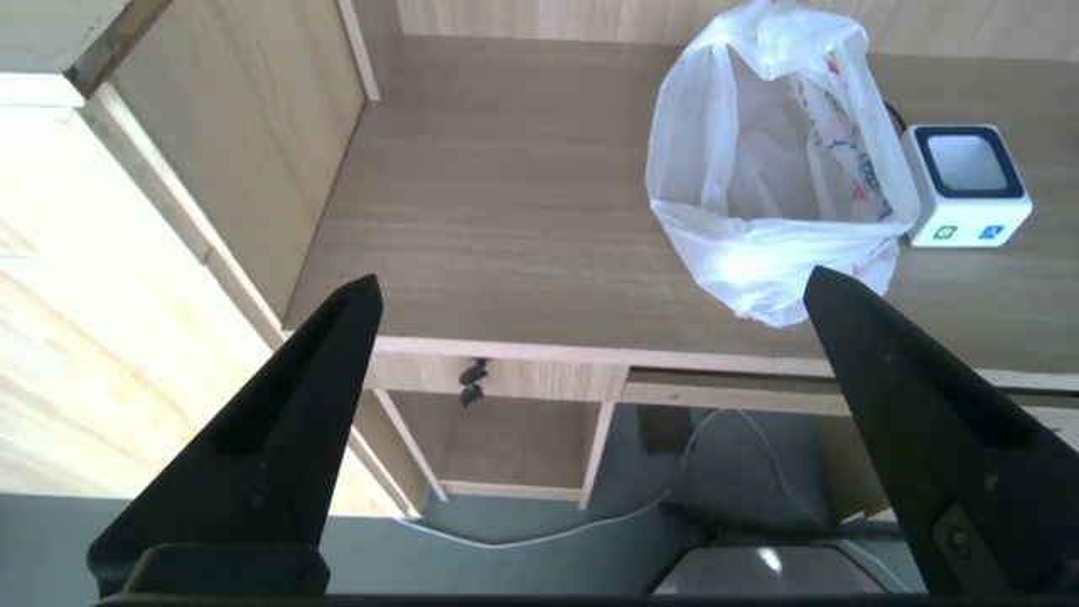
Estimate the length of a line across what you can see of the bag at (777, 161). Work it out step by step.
Real size ~ 21.4 cm
Endpoints: (651, 202), (890, 125)
Size in pixels = sqrt((890 - 651)**2 + (202 - 125)**2) = 251 px
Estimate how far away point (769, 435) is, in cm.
115.9
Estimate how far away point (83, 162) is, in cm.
31.1
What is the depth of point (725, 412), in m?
1.187
